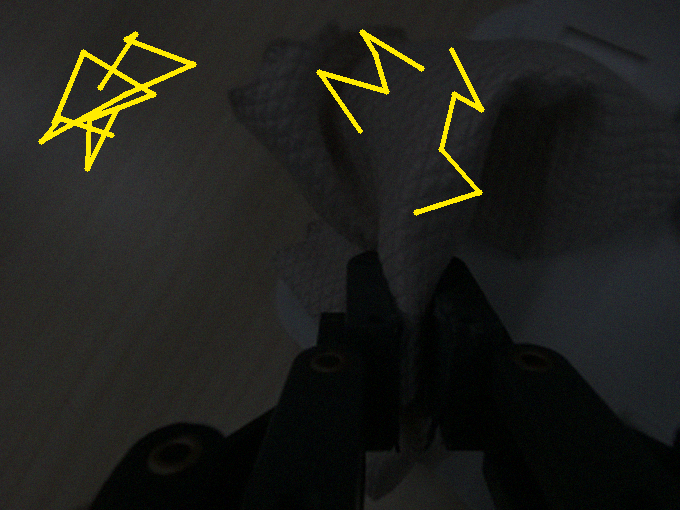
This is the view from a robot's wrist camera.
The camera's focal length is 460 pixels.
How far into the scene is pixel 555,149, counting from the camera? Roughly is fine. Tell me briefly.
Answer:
I'd estimate 9cm.
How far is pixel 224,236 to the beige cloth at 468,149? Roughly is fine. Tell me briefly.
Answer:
It's about 12cm.
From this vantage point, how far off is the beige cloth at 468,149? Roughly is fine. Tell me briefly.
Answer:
Looks like 7cm.
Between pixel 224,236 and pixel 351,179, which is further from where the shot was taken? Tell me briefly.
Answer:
Pixel 224,236 lies farther out.
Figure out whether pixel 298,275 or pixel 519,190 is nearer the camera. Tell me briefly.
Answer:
Pixel 519,190 sits closer.
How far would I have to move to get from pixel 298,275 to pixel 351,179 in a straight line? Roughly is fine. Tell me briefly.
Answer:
I get 3cm.
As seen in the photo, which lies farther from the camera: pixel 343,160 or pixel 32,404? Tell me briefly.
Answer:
Pixel 32,404 is farther.
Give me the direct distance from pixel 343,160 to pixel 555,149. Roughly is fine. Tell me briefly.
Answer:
That's roughly 4cm.
